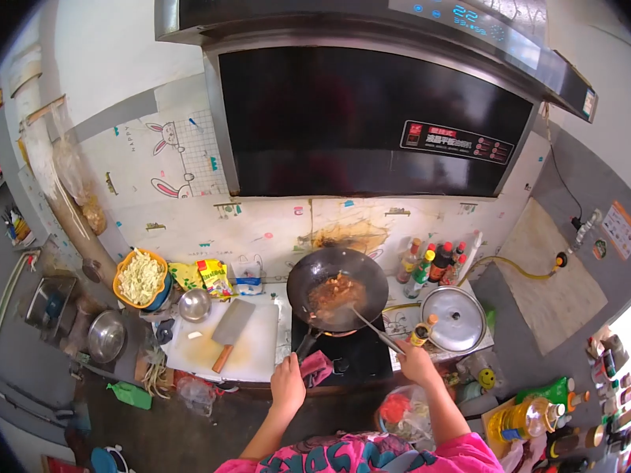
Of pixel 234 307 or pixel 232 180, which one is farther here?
pixel 234 307

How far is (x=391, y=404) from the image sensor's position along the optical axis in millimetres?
818

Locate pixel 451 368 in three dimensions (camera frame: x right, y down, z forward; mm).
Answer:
(769, 742, 1074)

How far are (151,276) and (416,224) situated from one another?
1040mm

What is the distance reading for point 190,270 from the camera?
0.873 m

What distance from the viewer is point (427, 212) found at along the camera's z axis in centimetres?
81.6

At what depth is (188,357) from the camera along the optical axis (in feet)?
2.477

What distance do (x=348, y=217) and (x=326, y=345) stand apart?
0.702 metres

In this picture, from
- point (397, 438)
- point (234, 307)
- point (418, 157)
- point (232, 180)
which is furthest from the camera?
point (418, 157)

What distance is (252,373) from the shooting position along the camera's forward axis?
0.715m

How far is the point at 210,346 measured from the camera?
794 mm

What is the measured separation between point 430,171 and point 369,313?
3.942 feet

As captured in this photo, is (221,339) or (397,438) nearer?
(397,438)

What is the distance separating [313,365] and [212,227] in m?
0.565

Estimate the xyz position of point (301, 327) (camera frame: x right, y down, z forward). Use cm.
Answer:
(-5.0, 30.8, 78.2)

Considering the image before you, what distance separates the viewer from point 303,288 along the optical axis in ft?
2.511

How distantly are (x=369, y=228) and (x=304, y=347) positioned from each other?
0.471 meters

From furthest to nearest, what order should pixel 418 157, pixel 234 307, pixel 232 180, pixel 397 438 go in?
pixel 418 157 → pixel 234 307 → pixel 232 180 → pixel 397 438

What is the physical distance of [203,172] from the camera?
64.7cm

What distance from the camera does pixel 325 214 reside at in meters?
0.801

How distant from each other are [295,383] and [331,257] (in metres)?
0.437

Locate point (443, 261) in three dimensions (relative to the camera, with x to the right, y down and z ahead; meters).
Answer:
(0.547, 0.102, 0.936)
